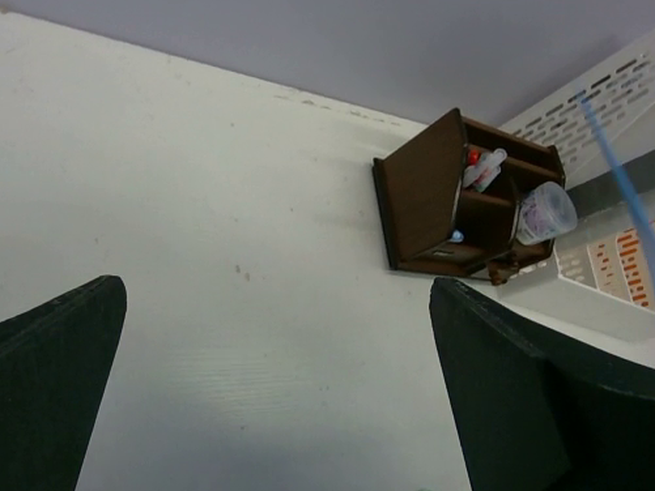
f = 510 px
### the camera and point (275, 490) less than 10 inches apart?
no

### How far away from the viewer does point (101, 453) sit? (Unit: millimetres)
348 millimetres

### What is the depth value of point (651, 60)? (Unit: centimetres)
60 centimetres

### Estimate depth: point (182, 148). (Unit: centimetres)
48 centimetres

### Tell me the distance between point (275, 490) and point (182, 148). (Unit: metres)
0.31 metres

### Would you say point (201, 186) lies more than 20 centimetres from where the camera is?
yes

